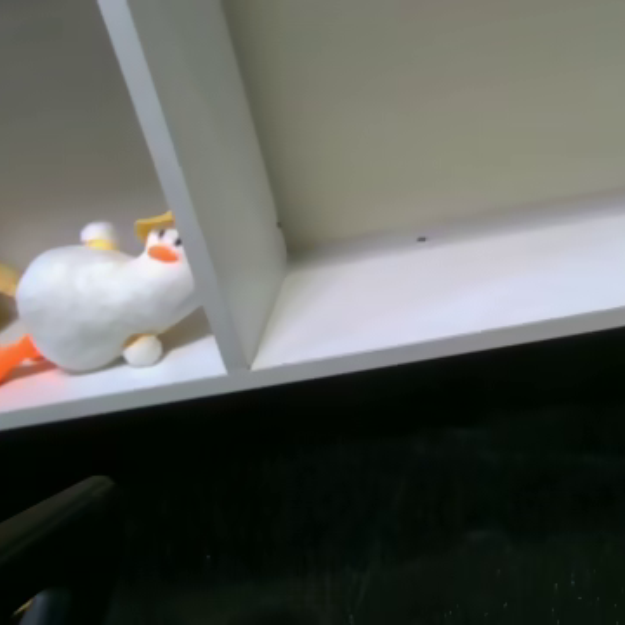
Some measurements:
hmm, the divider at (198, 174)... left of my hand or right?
left
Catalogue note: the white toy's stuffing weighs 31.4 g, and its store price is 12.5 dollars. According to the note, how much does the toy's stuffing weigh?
31.4 g
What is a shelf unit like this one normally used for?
It is normally used for storing or displaying things.
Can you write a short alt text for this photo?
A white toy bird with an orange beak lies in one compartment of a pale shelf, beside an empty one.
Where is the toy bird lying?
On the white shelf, left of the divider
